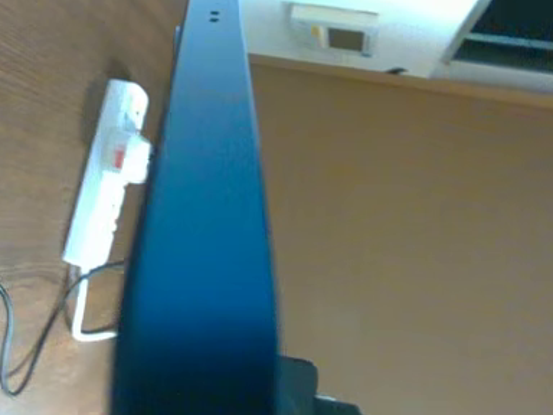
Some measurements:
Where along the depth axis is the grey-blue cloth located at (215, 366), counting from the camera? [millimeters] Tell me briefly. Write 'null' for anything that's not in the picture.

null

How far is the socket located at (108, 175) from me, looking through this camera? [millimeters] Tell me briefly. Write 'null' for anything that's not in the picture.

484 mm, roughly.

